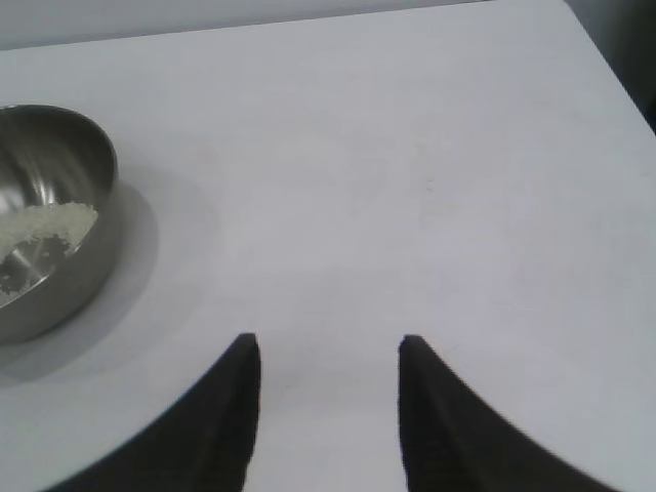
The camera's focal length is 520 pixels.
- Give me the depth of pixel x=542, y=467. Measure in centimeters. No need to be exact. Reply in plain English.
- The z-distance from the camera to pixel x=542, y=467 is 7 cm.
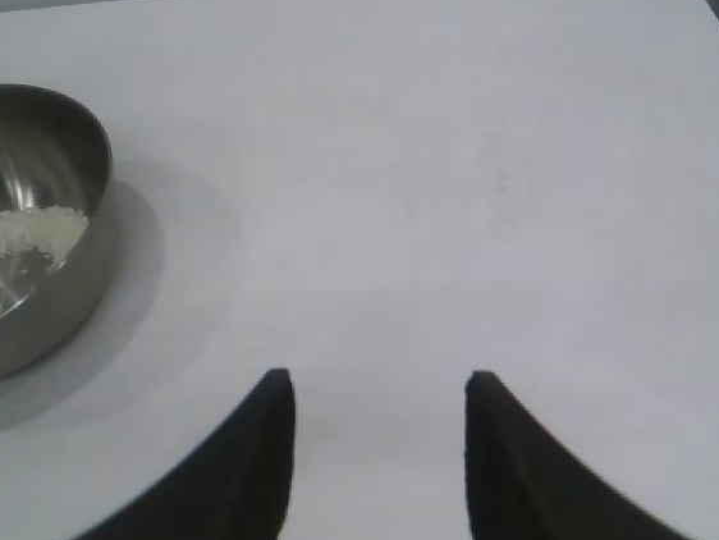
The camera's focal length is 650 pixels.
- Give me the depth of pixel x=213, y=165. Measure in centimeters. No need to be exact. Reply in plain English.
- The z-distance from the camera to pixel x=213, y=165 is 48 cm.
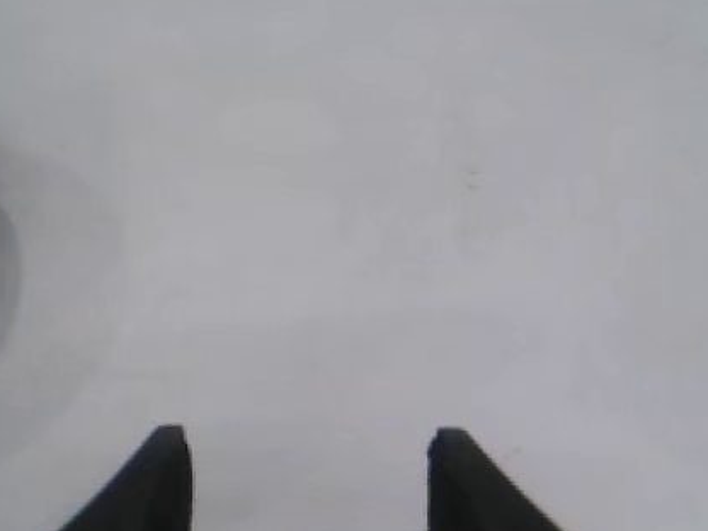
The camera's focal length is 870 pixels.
- Give me the depth of pixel x=339, y=462. Measure in centimeters. No need to be exact. Reply in plain English.
- The z-distance from the camera to pixel x=339, y=462 is 35 cm.
